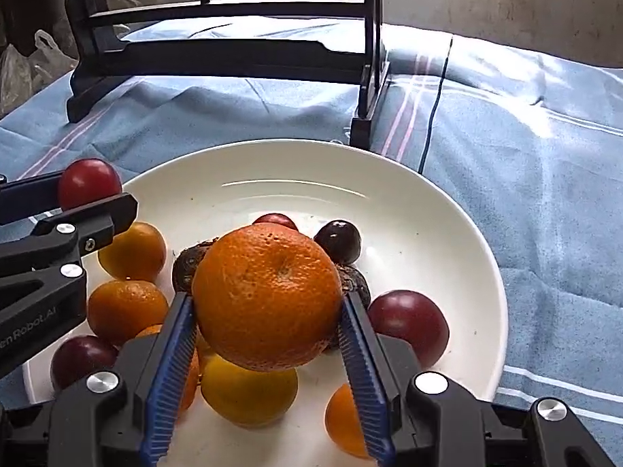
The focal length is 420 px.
Suppose the red tomato at pixel (90, 181) and the small orange fruit at pixel (267, 288) swapped positions. From the camera's view, which side of the small orange fruit at pixel (267, 288) would the red tomato at pixel (90, 181) sit on, left or right?
=> Right
If the arm picks up objects in order from the right of the image to the left, which does it grab first, the small orange fruit at pixel (267, 288) or the red tomato at pixel (90, 181)?
=> The small orange fruit
